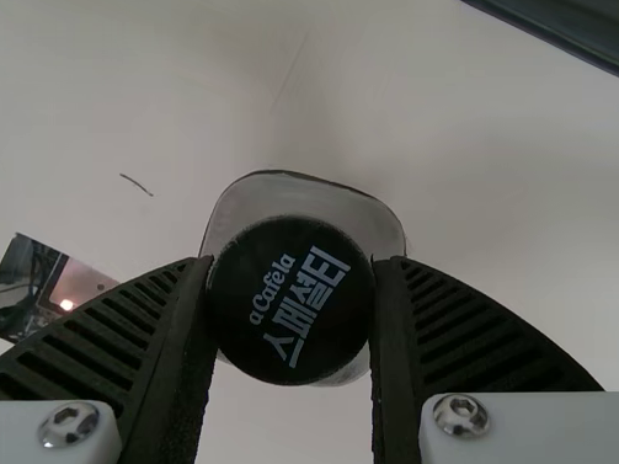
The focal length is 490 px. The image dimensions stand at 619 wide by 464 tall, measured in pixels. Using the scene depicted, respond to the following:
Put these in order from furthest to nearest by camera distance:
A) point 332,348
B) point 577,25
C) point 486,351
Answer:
point 577,25, point 332,348, point 486,351

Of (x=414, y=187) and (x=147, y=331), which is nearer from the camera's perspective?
(x=147, y=331)

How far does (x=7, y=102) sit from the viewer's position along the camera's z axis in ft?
0.943

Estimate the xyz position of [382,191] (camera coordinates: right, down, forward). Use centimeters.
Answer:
(4.3, -2.4, 28.4)

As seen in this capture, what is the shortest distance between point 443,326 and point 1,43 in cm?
31.2

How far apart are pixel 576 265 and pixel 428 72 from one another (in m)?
0.146

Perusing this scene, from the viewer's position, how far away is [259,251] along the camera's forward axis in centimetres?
10.8

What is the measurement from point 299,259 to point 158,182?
0.201 metres

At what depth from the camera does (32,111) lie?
28.7 centimetres

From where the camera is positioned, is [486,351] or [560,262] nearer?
[486,351]

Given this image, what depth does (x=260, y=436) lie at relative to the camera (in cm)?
28.2

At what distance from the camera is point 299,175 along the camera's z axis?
0.927 ft

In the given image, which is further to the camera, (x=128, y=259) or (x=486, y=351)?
(x=128, y=259)

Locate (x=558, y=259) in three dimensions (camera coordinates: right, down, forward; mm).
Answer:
(149, 16, 283)

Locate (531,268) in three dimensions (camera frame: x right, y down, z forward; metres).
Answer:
(0.133, 0.022, 0.283)

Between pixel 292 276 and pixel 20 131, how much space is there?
25.3 cm

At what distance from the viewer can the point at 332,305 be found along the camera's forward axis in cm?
10.7

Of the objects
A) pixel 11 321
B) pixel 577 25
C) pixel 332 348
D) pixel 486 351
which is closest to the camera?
pixel 486 351

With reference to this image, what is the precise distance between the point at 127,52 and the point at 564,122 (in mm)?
263

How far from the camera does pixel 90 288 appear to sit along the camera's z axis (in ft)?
0.938

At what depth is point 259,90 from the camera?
0.286 m

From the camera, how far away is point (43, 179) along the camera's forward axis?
286 millimetres

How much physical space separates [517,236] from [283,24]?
0.187 metres
